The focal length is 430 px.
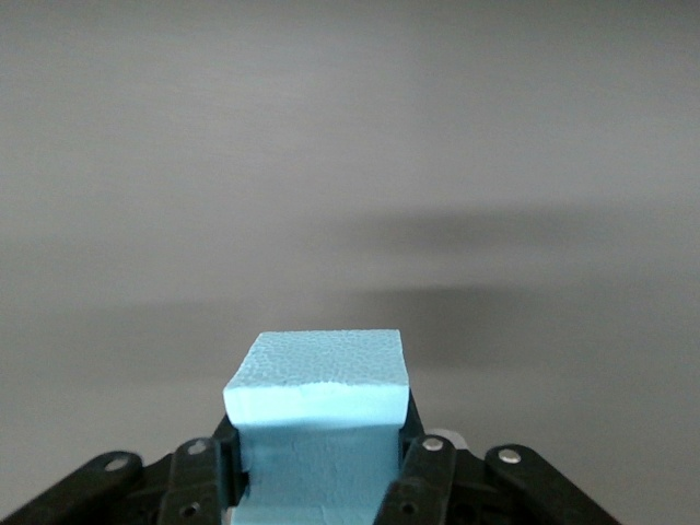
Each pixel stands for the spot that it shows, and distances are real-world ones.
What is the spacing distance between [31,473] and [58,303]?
0.175 metres

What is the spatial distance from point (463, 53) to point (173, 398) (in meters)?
0.357

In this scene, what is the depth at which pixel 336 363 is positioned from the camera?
0.141 m

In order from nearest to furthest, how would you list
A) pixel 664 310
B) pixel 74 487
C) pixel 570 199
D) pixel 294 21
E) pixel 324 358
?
pixel 74 487
pixel 324 358
pixel 294 21
pixel 570 199
pixel 664 310

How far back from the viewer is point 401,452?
4.89 inches

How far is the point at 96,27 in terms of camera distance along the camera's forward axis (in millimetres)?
291

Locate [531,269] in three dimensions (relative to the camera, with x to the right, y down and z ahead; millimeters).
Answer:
(138, 2, 329)

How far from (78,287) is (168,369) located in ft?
0.322

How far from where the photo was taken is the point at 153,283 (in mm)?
339

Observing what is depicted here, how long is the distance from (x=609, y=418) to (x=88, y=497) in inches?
15.51

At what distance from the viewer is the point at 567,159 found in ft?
1.008

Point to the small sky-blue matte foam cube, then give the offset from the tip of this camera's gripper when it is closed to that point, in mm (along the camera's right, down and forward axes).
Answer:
(318, 420), offset (0, -16, -36)

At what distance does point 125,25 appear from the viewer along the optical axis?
29.1 centimetres

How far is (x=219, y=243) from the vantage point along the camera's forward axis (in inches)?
12.95

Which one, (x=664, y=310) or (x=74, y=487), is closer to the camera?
(x=74, y=487)

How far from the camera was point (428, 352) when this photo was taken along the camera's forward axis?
34.9 centimetres

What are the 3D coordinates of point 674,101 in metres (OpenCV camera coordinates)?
(0.226, -0.117, 0.296)

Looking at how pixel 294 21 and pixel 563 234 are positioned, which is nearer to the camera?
pixel 294 21
